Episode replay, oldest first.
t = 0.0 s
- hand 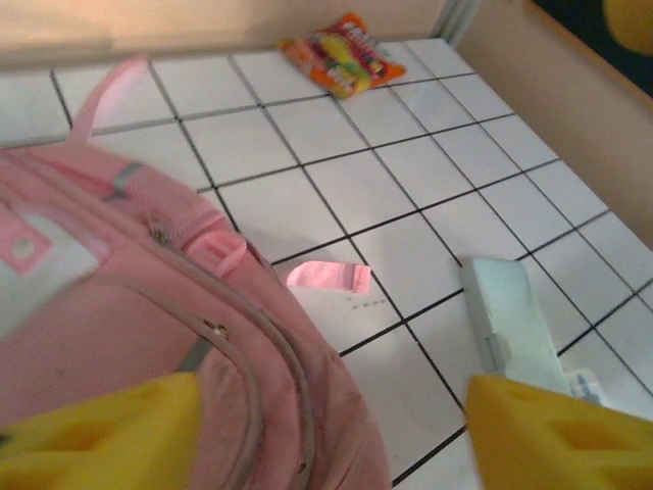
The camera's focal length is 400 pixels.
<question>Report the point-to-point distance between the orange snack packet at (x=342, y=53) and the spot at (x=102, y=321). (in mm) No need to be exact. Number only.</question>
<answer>445</answer>
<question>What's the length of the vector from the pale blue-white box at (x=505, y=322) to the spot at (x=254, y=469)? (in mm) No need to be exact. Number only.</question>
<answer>261</answer>
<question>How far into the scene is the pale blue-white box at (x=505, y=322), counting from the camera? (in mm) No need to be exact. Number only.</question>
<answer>374</answer>
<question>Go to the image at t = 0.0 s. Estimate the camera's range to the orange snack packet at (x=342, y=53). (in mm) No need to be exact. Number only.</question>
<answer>529</answer>
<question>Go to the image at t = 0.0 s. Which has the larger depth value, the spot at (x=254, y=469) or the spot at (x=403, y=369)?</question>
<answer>spot at (x=403, y=369)</answer>
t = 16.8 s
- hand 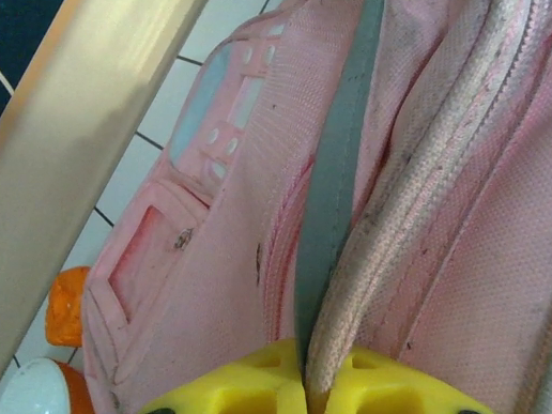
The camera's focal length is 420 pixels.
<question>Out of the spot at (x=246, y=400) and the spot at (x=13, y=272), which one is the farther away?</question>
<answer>spot at (x=13, y=272)</answer>
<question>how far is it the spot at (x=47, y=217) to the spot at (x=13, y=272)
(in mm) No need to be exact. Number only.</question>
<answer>74</answer>
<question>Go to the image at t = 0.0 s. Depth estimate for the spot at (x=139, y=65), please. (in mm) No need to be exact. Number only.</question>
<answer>462</answer>
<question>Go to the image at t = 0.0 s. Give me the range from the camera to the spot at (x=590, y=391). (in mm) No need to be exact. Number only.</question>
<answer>371</answer>
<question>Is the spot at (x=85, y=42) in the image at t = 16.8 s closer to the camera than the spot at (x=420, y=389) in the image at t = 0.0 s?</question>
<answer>no</answer>
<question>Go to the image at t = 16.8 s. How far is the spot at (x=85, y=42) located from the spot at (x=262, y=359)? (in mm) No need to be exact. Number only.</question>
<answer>474</answer>
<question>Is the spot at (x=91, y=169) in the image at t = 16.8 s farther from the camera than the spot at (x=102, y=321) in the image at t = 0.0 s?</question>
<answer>yes</answer>
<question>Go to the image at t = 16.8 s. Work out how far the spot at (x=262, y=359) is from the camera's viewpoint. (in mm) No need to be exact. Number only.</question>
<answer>81</answer>
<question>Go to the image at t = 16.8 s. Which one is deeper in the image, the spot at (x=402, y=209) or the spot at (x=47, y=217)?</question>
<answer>spot at (x=47, y=217)</answer>
